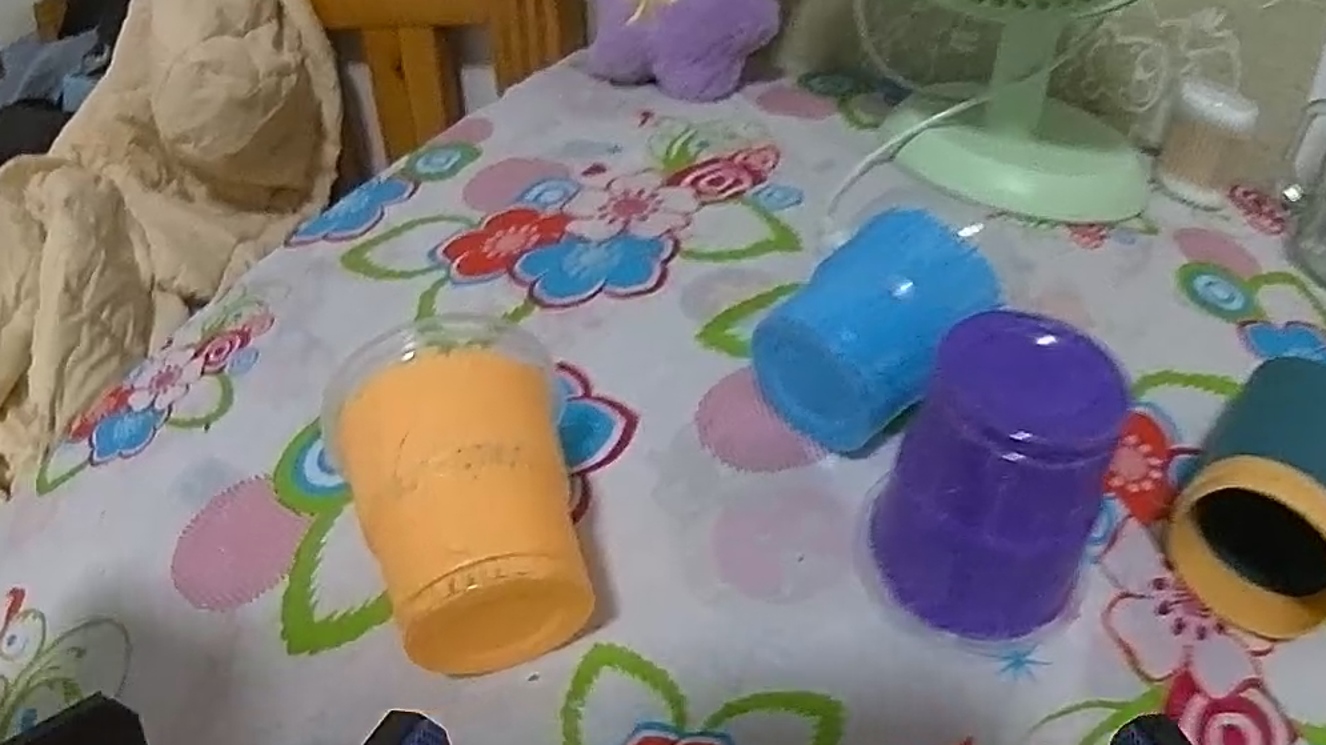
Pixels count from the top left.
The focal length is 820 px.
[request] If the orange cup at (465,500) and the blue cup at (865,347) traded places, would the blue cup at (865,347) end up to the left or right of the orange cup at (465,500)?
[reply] Left.
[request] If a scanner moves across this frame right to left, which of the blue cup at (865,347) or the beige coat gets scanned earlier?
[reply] The blue cup.
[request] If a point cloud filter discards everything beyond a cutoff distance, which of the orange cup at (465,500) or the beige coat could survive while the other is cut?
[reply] The orange cup.
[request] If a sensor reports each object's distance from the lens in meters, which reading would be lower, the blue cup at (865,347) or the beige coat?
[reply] The blue cup.
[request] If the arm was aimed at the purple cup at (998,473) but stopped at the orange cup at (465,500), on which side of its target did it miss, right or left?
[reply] Left.
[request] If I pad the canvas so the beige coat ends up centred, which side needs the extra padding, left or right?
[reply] Left.
